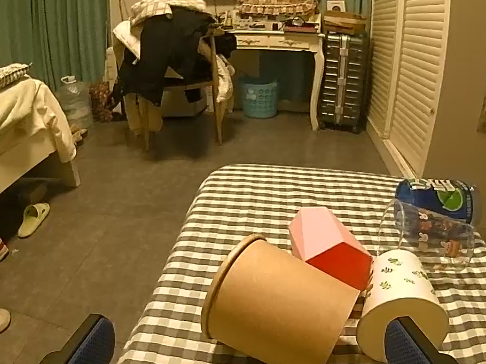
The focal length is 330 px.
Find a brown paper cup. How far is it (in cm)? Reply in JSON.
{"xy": [271, 306], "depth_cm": 20.0}
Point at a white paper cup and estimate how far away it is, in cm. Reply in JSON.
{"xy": [399, 289], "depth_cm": 21.6}
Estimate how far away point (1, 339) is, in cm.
76.0
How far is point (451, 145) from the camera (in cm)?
109.9
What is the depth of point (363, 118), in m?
2.292
